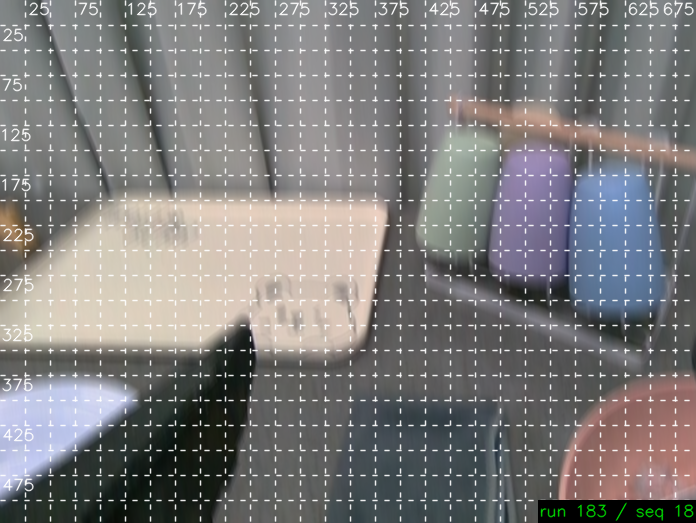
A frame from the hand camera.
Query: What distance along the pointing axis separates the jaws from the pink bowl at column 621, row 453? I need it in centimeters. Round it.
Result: 13
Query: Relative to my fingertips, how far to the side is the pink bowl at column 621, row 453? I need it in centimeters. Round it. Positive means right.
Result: 11
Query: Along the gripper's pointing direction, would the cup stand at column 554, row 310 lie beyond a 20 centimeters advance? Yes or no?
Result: Yes
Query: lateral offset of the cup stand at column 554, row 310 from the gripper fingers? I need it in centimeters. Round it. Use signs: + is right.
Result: 12
